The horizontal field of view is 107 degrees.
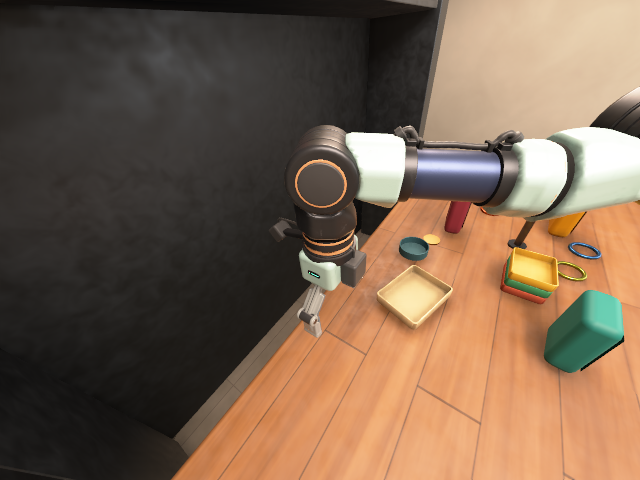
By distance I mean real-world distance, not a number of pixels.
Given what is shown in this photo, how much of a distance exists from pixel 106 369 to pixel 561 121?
9.686ft

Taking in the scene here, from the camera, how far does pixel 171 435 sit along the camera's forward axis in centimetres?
104.5

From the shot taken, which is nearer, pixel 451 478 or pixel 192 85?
pixel 451 478

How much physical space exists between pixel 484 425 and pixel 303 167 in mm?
532

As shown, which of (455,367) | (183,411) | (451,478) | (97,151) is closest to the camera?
(451,478)

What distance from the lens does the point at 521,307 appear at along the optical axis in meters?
0.582

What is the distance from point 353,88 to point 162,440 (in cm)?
188.5

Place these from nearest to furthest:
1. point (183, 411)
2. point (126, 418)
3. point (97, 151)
1. point (97, 151)
2. point (126, 418)
3. point (183, 411)

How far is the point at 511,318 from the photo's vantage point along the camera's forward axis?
0.562m

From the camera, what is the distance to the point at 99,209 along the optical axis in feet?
1.968

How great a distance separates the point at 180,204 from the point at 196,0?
50.8 centimetres

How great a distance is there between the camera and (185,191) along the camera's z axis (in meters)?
0.761

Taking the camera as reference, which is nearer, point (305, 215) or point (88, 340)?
point (305, 215)

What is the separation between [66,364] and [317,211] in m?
0.882

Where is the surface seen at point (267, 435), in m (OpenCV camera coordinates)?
(-0.094, 0.350, 0.425)

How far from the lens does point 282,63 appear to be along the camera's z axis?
909 mm

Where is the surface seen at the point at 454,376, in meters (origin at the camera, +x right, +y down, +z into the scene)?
(0.270, 0.274, 0.476)

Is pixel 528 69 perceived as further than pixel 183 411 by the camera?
Yes

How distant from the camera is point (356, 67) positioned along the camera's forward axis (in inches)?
51.68

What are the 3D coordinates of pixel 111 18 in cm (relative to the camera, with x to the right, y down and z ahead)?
(-45.3, -48.1, 51.5)

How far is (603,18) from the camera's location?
1.429m

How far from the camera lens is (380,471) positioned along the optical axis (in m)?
0.379

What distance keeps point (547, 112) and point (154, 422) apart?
9.906 feet
